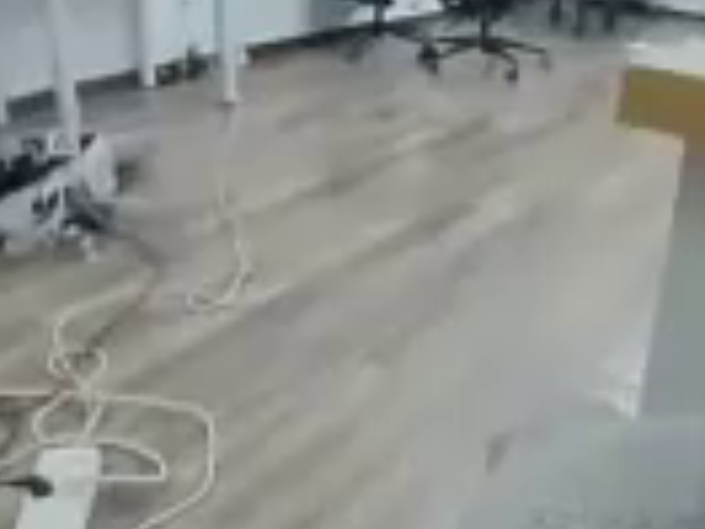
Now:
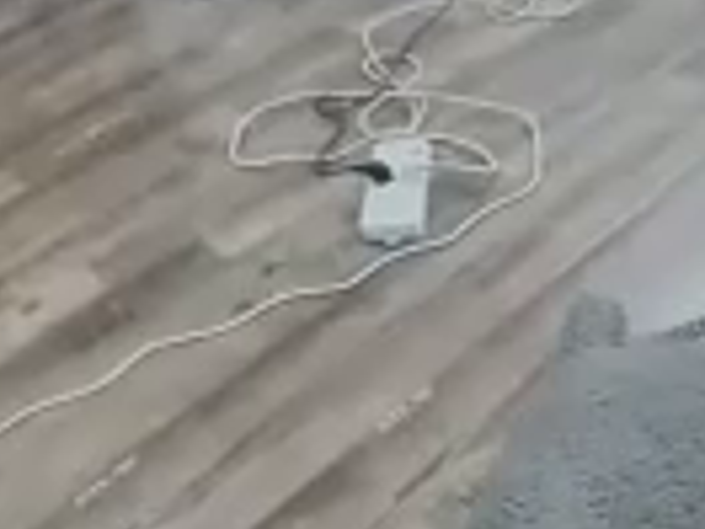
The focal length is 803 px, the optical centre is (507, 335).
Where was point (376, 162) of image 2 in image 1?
[37, 475]
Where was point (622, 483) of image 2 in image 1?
moved
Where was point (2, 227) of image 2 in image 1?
out of view
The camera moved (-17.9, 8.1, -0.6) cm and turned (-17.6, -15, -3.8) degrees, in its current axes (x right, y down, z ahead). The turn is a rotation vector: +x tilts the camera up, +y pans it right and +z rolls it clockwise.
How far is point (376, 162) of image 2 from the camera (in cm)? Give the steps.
In image 1: (37, 475)
Lens distortion: too large to triangulate
Depth by eye: about 124.3 cm
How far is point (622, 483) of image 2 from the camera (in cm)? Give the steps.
In image 1: it moved, so can't triangulate
Depth by eye: about 11.8 cm
